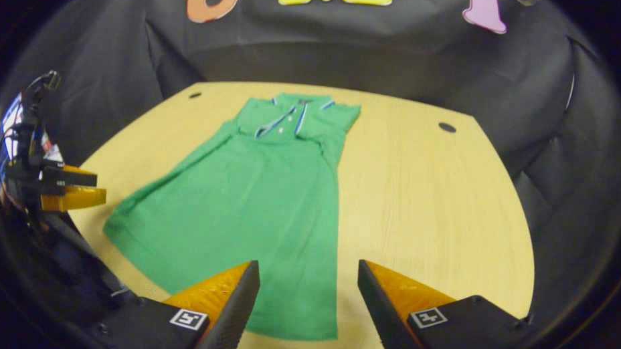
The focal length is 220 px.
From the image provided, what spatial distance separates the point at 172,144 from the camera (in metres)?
0.437

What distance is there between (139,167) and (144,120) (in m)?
0.330

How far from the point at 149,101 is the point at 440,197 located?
110.5 centimetres

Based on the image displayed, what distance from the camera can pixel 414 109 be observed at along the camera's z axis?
0.563 metres

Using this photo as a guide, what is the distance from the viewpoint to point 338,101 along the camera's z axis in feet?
1.924

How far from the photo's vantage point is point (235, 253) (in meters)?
0.249

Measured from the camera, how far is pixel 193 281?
0.211m

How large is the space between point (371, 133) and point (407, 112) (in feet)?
0.636

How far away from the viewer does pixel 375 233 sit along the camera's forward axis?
0.273 m

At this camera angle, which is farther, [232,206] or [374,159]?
[374,159]

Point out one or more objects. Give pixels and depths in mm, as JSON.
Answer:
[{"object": "shirt", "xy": [253, 194], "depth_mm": 323}, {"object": "table", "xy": [425, 194], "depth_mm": 321}]

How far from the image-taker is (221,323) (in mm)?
66

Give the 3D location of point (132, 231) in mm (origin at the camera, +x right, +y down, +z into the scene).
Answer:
(-299, 110, 254)

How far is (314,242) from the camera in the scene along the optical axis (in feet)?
0.870

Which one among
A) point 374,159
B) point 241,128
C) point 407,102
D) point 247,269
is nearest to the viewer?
point 247,269

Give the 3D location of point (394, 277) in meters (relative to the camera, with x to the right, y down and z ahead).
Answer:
(0.053, 0.073, 0.112)

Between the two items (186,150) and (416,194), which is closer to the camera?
(416,194)

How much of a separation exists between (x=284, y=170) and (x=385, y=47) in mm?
515
